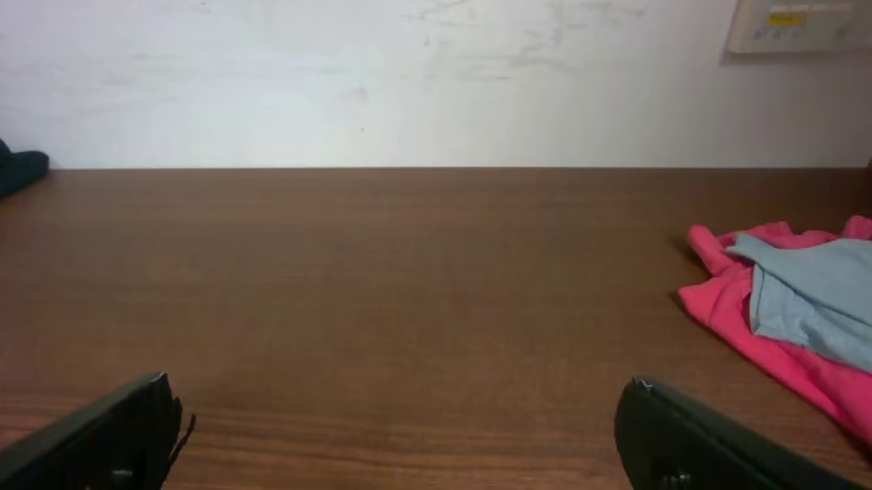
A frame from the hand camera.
> The gripper tips — how far from the teal cloth at (810, 295)? Measure in metres.
0.393
